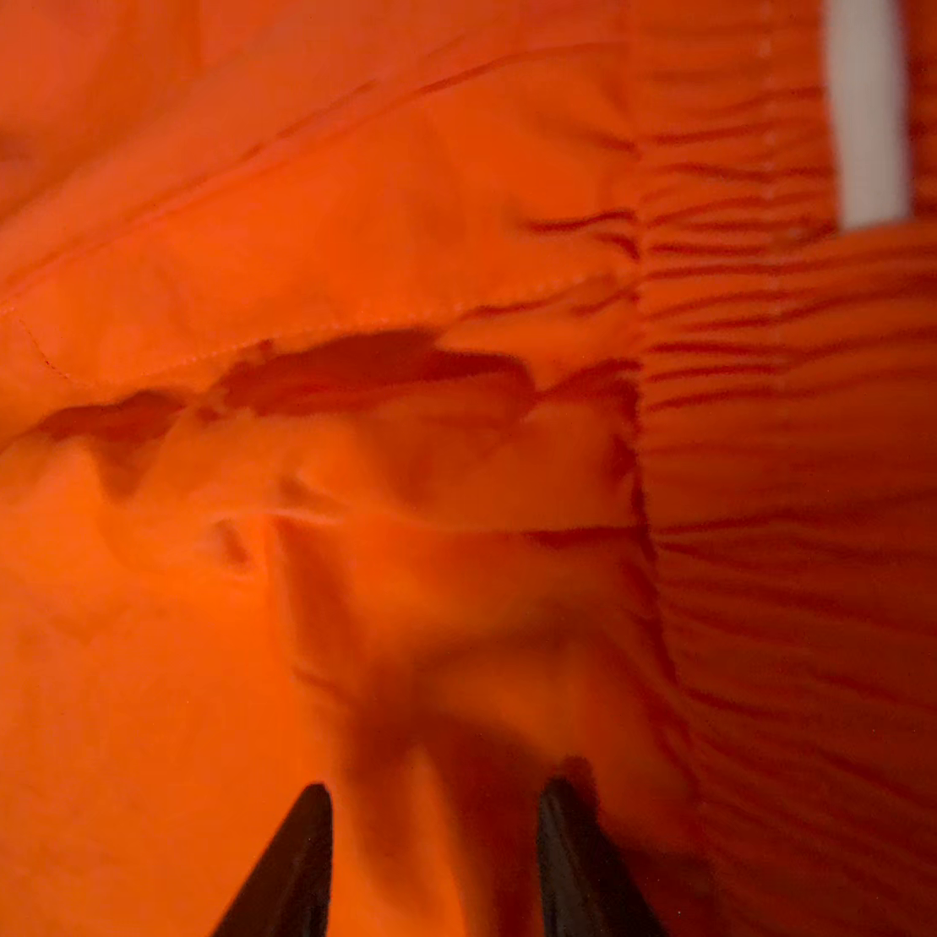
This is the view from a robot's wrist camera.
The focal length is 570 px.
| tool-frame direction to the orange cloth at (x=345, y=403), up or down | up |
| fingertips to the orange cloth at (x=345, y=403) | 6.7 centimeters |
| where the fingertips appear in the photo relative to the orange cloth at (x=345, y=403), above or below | below |
